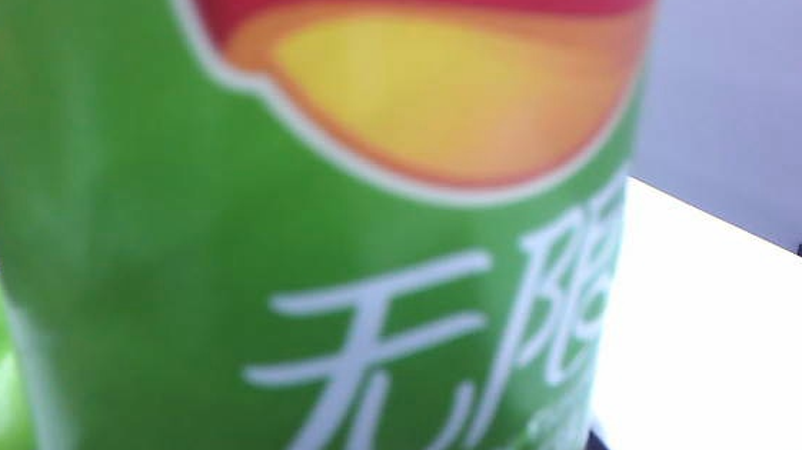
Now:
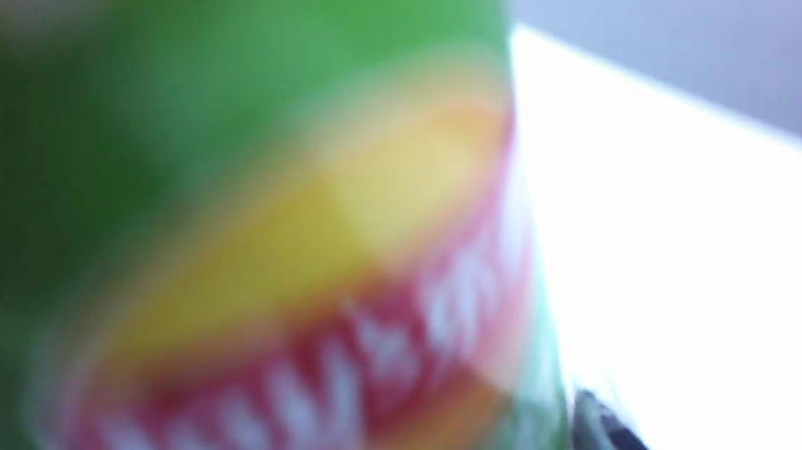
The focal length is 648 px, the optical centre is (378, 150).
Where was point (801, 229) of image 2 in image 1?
[748, 326]
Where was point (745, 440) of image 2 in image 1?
out of view
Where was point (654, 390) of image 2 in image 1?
out of view
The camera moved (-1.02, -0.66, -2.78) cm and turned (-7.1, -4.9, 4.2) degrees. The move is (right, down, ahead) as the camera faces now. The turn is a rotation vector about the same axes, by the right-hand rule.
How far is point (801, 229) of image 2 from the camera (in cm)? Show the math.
Same point in image 1: (748, 326)
Lens distortion: small
Corrected for the turn = (748, 326) rotated by (7.1, 4.9, -4.2) degrees = (825, 219)
Shift in x = 825 − 801 = 24 px
Pixels from centre = 825 − 378 = 447 px
Depth = (focal length × move right − pixels from centre × move ahead) ÷ shift = (648 × (-1.02) − 447 × (-2.78)) ÷ 24 = (-660.96 − (-1242.66)) ÷ 24 = 581.7 ÷ 24 = 24.2 cm
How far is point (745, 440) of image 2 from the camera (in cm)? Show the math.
Same point in image 1: out of view, so can't triangulate
Depth by eye ≈ 19.0 cm
